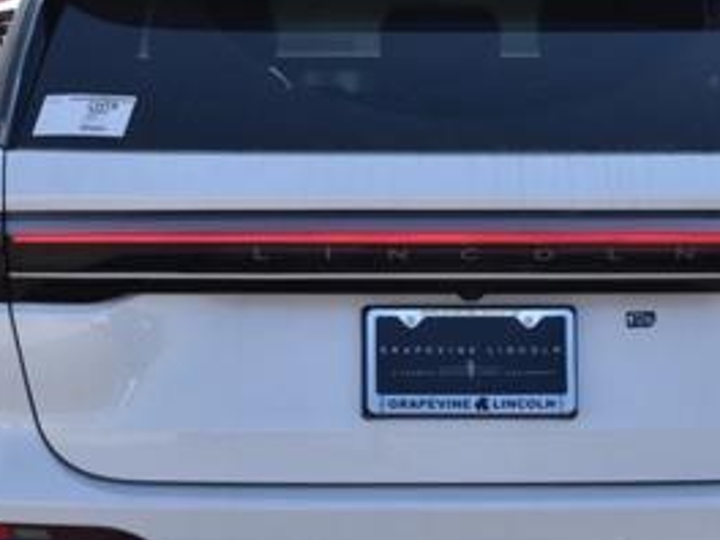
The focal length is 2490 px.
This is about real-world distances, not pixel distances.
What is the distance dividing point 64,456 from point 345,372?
0.47 m

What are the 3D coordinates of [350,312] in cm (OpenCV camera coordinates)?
(-1, 7, 391)

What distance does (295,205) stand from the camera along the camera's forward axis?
3.90 meters

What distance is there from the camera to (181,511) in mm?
3900

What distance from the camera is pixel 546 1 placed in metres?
4.22

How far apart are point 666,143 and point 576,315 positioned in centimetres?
33

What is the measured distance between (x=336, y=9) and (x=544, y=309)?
0.68m

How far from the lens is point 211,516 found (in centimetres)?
389

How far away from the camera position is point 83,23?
4230 mm

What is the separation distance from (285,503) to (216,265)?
1.27ft

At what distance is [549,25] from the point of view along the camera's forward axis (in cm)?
421

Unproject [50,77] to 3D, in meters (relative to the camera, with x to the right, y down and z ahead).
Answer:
(-0.51, -0.32, 4.16)

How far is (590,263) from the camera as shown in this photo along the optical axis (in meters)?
3.88

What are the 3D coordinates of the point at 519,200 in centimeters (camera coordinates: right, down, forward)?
(25, -11, 390)

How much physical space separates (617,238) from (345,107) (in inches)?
20.1

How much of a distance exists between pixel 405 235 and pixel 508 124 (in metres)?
0.30

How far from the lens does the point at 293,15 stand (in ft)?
13.8

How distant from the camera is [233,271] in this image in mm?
3889
